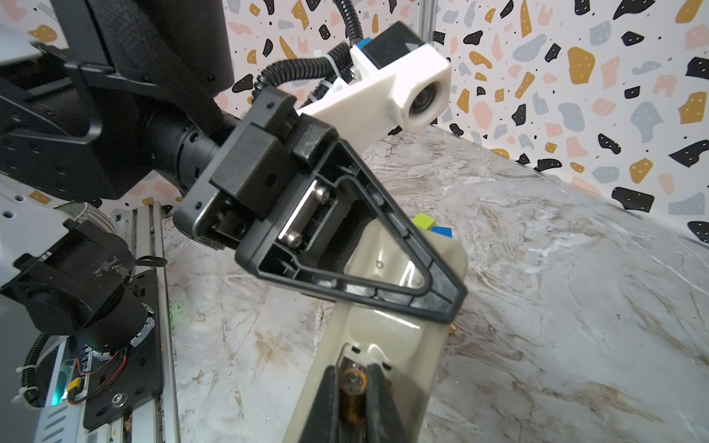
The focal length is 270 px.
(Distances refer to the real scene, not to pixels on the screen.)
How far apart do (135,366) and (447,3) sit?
87.5cm

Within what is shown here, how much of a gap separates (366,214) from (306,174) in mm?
37

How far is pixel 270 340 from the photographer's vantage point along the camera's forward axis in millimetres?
337

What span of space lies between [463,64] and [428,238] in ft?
2.334

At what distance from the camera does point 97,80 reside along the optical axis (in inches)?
4.91

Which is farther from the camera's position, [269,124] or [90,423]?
[90,423]

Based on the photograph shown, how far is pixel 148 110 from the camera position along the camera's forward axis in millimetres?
153

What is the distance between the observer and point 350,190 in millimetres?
120

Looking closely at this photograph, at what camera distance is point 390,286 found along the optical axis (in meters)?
0.105

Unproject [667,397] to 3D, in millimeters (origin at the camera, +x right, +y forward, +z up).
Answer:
(310, 269, -163)

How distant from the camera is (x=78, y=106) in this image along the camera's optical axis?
142 mm

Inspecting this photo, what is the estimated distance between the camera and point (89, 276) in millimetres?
263

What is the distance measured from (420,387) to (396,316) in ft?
0.082

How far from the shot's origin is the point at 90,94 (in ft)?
0.429

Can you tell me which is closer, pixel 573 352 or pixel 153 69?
pixel 153 69

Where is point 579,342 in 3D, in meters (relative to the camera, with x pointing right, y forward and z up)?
(0.259, 0.312, -0.131)

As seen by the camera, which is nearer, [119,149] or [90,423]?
[119,149]

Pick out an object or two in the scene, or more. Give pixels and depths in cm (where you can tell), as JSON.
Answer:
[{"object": "remote control", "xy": [384, 333], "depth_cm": 10.7}, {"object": "green cube", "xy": [423, 220]}, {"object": "table", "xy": [558, 320], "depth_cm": 33.4}]
